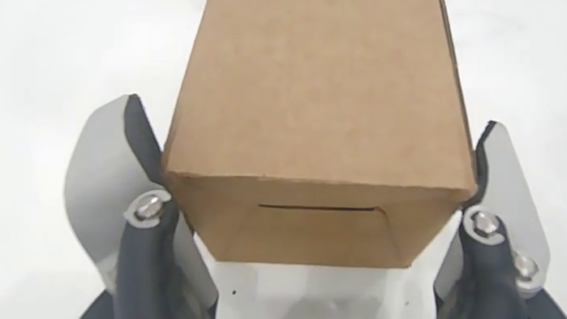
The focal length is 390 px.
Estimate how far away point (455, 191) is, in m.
0.092
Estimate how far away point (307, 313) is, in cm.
14.7
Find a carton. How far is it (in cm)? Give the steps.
Location: (317, 107)
Edge pixels: (174, 109), (468, 123)
Size in pixels = sqrt((468 - 174)**2 + (123 - 109)**2) = 294 px
Actual size ~ 7.6 cm
Distance = focal length * actual size / size in pixels = 390 * 7.6 / 294 = 10.1 cm
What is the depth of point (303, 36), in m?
0.115
